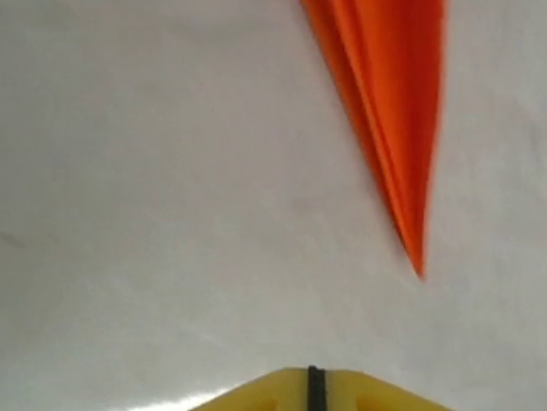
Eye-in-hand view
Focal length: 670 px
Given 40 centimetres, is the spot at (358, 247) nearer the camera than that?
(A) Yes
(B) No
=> (A) Yes
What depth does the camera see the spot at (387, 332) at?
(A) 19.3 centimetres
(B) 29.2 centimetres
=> (A) 19.3 centimetres
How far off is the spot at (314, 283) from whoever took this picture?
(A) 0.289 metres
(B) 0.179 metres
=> (B) 0.179 metres
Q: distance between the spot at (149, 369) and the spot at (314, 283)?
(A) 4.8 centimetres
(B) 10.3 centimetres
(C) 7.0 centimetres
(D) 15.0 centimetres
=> (A) 4.8 centimetres
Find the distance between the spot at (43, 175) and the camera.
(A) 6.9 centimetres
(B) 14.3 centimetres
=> (B) 14.3 centimetres
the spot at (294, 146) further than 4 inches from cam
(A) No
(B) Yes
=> (B) Yes
